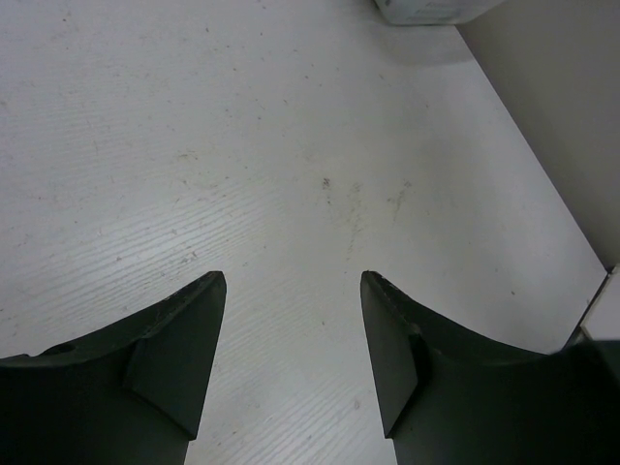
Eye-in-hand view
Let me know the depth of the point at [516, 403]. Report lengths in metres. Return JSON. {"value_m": 0.047}
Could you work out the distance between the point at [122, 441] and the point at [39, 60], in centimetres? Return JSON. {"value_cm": 25.7}
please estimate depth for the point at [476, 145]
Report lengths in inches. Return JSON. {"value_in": 18.2}
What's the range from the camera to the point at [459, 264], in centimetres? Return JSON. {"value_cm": 37.0}
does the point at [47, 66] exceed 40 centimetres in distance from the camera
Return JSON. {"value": false}
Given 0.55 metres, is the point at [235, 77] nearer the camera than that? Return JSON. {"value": true}
